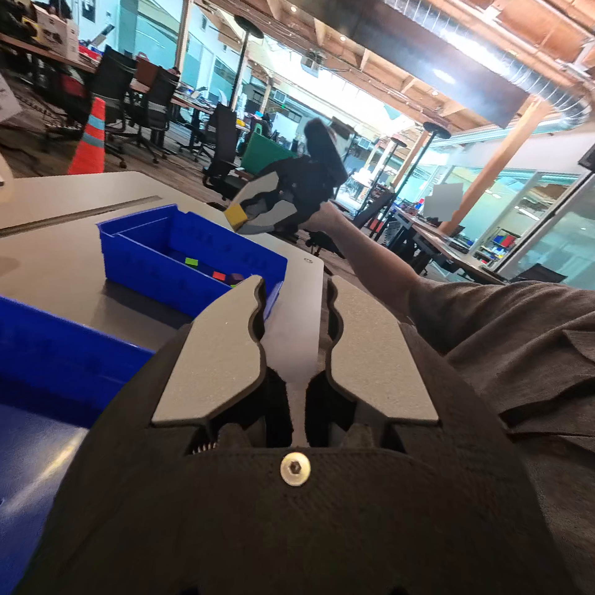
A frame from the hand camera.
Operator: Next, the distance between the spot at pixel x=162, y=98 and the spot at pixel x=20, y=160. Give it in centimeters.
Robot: 188.3 cm
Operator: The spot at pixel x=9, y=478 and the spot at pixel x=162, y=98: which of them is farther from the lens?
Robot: The spot at pixel x=162, y=98
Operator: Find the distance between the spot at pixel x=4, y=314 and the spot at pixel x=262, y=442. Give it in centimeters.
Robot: 29.1 cm
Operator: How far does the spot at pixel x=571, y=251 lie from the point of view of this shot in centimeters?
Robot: 344.2 cm
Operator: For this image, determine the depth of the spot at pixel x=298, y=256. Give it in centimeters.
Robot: 90.2 cm
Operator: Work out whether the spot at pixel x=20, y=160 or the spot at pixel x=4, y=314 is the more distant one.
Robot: The spot at pixel x=20, y=160
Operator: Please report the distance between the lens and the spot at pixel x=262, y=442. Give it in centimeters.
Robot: 30.6 cm
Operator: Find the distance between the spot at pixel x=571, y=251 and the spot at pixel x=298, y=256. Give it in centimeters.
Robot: 457.5 cm
